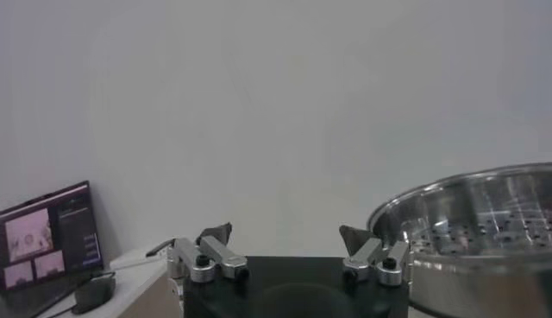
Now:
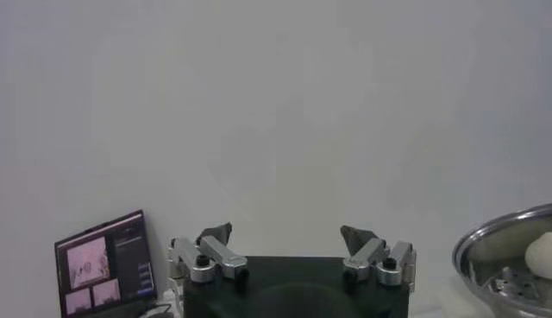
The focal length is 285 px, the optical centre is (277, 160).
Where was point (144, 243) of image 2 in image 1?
[90, 214]
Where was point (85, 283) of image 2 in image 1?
[26, 255]
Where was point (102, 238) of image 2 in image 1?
[44, 210]
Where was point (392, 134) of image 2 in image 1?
[334, 112]
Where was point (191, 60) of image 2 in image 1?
[139, 27]
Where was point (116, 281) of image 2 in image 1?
[59, 252]
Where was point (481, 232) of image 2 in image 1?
[396, 201]
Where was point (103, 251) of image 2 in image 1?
[46, 223]
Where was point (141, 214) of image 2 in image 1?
[87, 185]
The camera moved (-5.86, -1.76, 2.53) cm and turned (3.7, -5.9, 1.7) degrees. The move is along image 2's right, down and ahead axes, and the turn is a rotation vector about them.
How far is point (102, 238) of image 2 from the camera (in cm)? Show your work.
Same point in image 1: (44, 210)
Lens distortion: small
Without the rotation = (44, 210) rotated by (-3.7, 5.9, -1.7) degrees = (88, 231)
Shift in x = 88 - 102 = -14 px
Pixels from centre = 88 - 277 = -189 px
Depth = (focal length × move right - pixels from centre × move ahead) / shift = (285 × (-5.86) - (-189) × 2.53) / (-14) = (-1670.1 - (-478.17)) / (-14) = -1191.93 / (-14) = 85.1 cm
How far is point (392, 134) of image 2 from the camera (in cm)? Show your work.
Same point in image 1: (334, 112)
Lens distortion: small
Without the rotation = (334, 112) rotated by (-3.7, 5.9, -1.7) degrees = (363, 128)
Shift in x = 363 - 392 = -29 px
Pixels from centre = 363 - 277 = 86 px
Depth = (focal length × move right - pixels from centre × move ahead) / shift = (285 × (-5.86) - 86 × 2.53) / (-29) = (-1670.1 - 217.58) / (-29) = -1887.68 / (-29) = 65.1 cm
